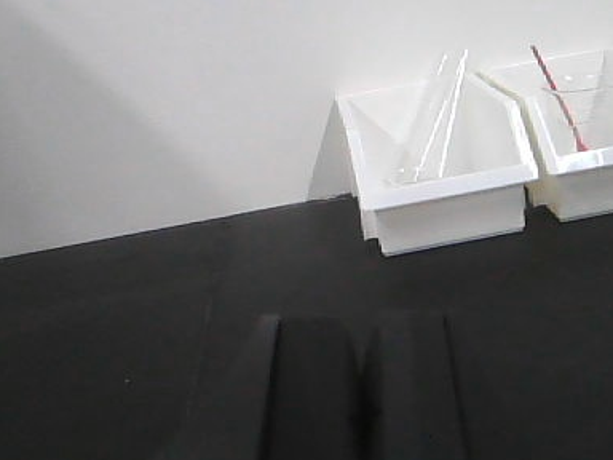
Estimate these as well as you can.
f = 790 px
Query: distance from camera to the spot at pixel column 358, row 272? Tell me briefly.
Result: It's about 679 mm away.
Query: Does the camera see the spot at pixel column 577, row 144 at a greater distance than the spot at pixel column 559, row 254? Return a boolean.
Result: True
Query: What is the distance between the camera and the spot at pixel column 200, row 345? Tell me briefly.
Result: I'd estimate 610 mm.
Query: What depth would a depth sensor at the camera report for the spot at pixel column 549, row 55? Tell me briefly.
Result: Close to 852 mm.
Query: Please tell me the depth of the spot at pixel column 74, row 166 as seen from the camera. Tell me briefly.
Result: The camera is 872 mm from the spot at pixel column 74, row 166.
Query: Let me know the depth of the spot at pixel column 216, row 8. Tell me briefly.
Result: It's 821 mm away.
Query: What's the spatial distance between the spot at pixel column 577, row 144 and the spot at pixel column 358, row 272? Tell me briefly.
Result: Around 301 mm.
